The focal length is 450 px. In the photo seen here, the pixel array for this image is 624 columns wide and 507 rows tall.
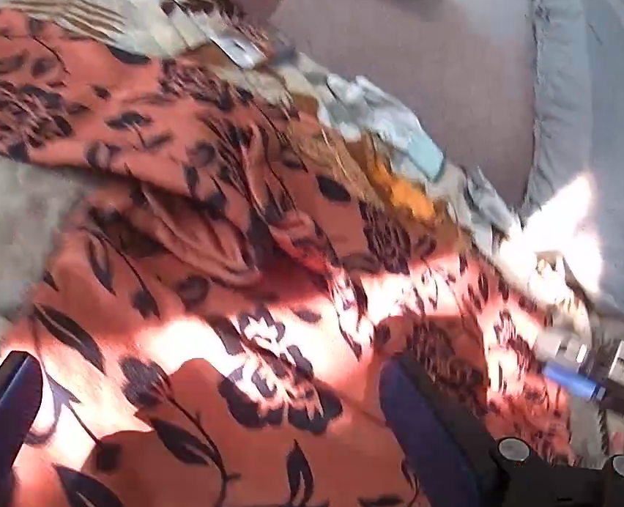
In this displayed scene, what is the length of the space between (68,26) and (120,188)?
0.19 meters

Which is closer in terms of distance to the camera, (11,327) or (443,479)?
(443,479)

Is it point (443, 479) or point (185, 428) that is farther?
point (185, 428)

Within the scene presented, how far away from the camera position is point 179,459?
15.2cm

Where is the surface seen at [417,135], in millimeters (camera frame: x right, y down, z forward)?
(138, -145, 545)

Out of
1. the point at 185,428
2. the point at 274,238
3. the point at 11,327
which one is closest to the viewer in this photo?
the point at 11,327

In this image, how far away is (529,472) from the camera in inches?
2.88

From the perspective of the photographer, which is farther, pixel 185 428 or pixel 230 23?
pixel 230 23

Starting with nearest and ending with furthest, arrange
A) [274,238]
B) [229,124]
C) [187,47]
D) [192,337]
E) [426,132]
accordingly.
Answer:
[192,337] → [274,238] → [229,124] → [187,47] → [426,132]

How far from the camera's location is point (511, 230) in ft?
1.92

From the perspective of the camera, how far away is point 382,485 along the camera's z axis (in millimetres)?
210

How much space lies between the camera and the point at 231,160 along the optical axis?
9.11 inches

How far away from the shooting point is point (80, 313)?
0.516 ft

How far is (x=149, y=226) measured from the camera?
208 millimetres

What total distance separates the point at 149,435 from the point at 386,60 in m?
0.54

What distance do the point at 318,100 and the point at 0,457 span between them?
17.17 inches

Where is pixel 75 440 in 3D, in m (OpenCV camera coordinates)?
(-0.078, 0.067, 0.130)

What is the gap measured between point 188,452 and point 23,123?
0.19 metres

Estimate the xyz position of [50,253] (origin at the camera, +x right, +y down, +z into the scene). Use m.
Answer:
(-0.118, 0.001, 0.180)

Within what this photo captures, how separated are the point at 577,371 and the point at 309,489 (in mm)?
281

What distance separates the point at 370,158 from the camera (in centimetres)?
42.2

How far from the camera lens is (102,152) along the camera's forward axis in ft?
0.64

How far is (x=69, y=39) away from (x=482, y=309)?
1.381ft
